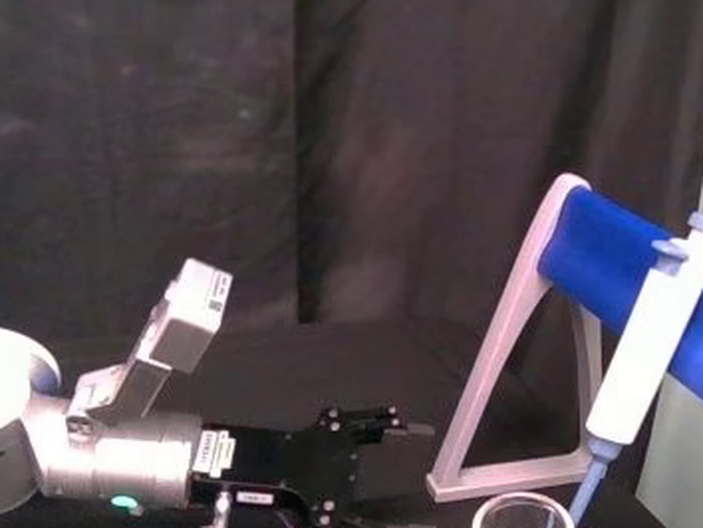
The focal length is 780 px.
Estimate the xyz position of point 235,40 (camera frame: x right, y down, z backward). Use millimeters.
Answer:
(-110, -218, -798)

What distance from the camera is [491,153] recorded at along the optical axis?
2.994ft

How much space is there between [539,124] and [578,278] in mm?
417

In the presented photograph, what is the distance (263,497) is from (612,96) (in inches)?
24.97

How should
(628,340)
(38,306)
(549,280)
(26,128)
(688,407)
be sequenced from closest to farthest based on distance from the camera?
(628,340)
(549,280)
(26,128)
(38,306)
(688,407)

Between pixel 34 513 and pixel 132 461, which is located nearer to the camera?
pixel 132 461

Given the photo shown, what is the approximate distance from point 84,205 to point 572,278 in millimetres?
522

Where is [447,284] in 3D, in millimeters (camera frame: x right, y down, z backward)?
(123, 26, -980)

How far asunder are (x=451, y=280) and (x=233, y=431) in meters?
0.531

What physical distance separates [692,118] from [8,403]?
0.759m

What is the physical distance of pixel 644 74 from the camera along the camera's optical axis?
34.15 inches

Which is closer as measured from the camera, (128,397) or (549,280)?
(128,397)

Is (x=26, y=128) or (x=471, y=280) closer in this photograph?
(x=26, y=128)

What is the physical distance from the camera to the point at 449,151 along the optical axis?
2.970 feet

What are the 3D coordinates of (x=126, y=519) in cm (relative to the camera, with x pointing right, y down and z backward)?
(-16.6, 19.1, -59.8)

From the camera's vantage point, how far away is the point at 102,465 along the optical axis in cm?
45.6

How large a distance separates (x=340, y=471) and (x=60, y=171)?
19.04 inches

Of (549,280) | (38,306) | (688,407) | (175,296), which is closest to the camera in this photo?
(175,296)

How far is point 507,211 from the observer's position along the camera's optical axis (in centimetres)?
94.2

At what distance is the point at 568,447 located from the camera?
72.3cm

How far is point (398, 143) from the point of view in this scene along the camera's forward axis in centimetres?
89.1

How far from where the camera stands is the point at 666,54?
2.804ft

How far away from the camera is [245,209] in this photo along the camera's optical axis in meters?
0.868
